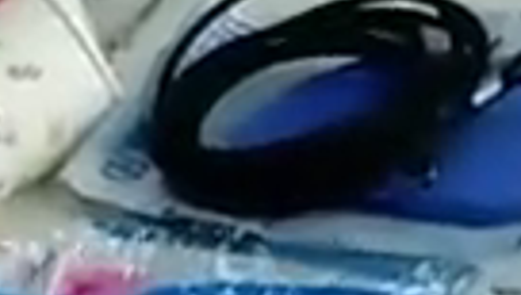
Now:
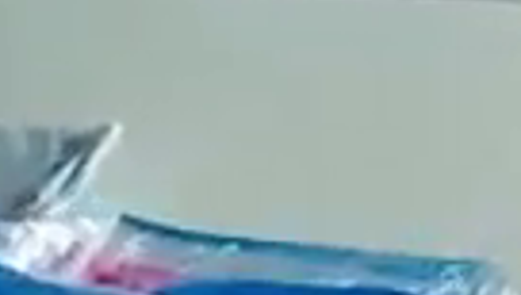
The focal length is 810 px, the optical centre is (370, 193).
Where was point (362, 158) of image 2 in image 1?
out of view
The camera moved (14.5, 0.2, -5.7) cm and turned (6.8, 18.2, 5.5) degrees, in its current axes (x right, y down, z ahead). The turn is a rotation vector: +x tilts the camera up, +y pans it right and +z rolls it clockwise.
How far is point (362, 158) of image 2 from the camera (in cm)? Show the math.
Same point in image 1: out of view, so can't triangulate
Depth ≈ 30.0 cm
